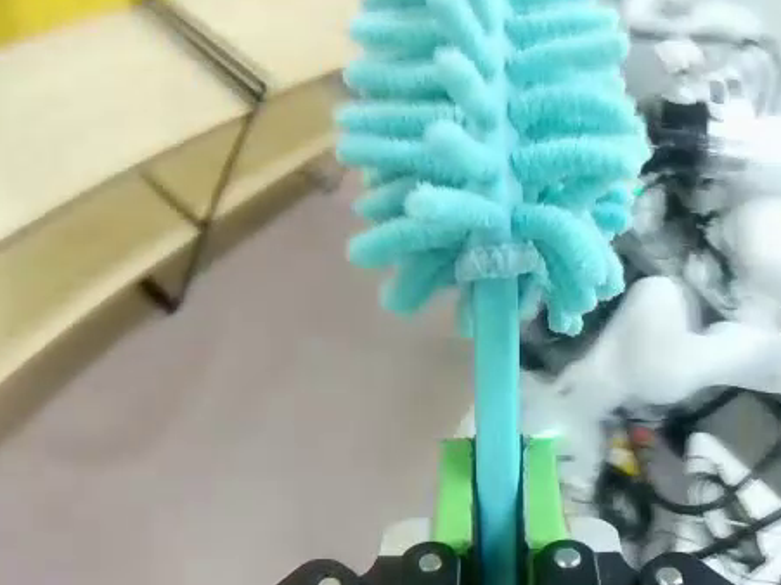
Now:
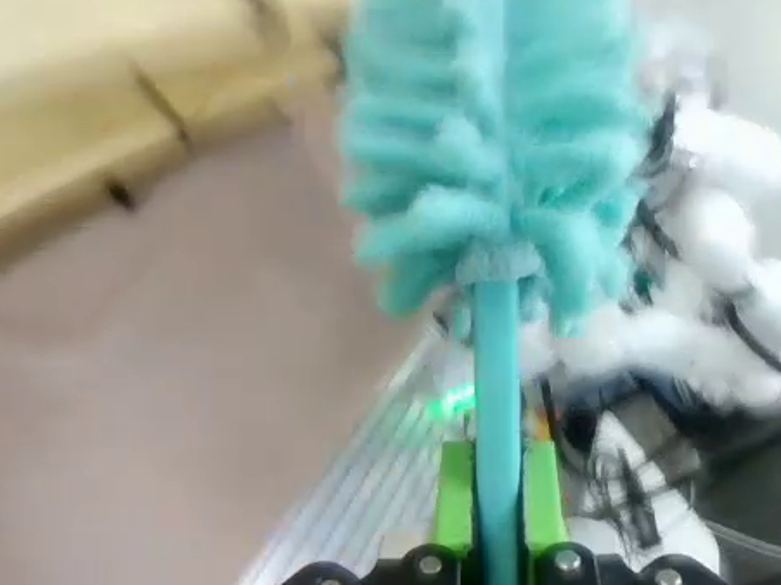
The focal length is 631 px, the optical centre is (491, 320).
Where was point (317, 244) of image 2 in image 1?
[371, 310]
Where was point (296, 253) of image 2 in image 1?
[349, 324]
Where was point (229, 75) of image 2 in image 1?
[246, 160]
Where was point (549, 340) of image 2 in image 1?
[620, 372]
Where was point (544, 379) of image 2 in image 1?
[624, 412]
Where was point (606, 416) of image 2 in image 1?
[698, 431]
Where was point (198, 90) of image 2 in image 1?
[215, 184]
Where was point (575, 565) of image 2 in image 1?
on the gripper
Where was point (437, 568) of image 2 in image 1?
on the gripper
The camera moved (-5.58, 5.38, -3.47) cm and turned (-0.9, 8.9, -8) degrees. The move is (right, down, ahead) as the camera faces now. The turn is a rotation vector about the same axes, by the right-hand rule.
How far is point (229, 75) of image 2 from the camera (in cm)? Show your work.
Match in image 1: (246, 160)
Lens distortion: too large to triangulate
Depth by eye ≈ 74.6 cm
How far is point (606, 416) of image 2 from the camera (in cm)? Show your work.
Match in image 1: (698, 431)
Lens distortion: too large to triangulate
Depth by eye ≈ 148.5 cm
